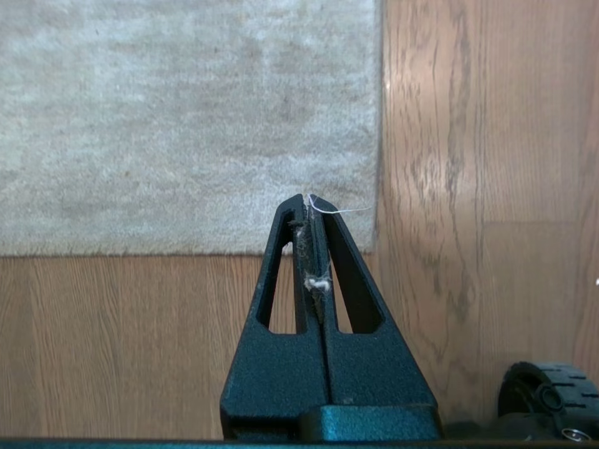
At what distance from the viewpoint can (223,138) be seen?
54.4 cm

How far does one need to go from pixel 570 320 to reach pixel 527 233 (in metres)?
0.137

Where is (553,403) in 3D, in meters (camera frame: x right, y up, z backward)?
(0.286, -0.202, -0.472)

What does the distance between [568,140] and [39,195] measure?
724mm

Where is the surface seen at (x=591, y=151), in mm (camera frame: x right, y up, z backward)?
(391, 97, -572)

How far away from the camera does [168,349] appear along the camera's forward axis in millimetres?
568

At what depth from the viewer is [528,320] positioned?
582mm

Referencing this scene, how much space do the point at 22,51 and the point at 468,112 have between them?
1.998 feet

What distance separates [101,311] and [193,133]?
0.285 metres

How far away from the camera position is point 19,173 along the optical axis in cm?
53.9

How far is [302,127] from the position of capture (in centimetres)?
54.7

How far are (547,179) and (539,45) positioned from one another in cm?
17.9

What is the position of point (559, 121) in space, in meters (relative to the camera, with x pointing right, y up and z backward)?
(0.346, 0.137, -0.568)

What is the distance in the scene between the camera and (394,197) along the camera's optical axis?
567mm

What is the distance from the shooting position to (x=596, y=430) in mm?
386

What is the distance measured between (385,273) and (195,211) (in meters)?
0.275

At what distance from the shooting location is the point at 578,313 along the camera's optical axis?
584 millimetres

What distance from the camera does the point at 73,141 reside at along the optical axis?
1.764 ft
